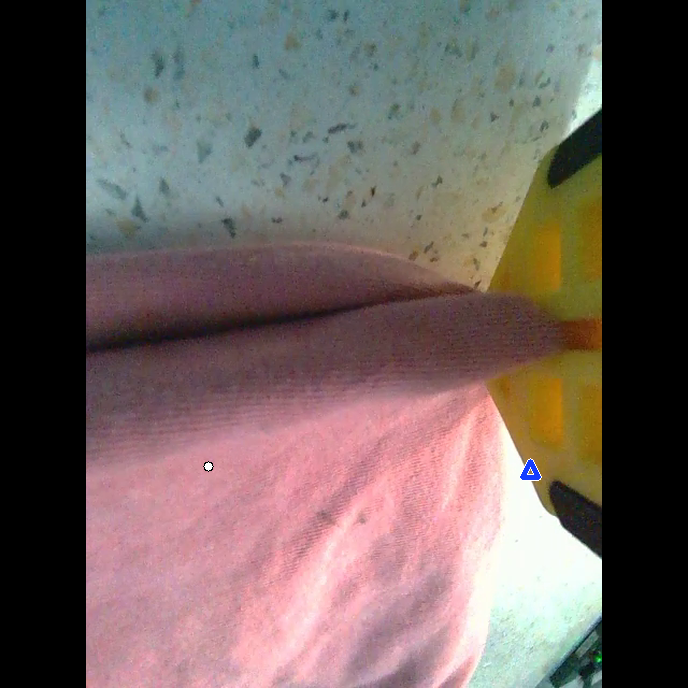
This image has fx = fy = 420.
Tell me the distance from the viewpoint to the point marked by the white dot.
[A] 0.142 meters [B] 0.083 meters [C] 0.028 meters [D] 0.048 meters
B
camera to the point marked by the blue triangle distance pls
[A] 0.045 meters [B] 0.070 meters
B
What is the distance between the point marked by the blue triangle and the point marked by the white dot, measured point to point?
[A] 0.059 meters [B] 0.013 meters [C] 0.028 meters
A
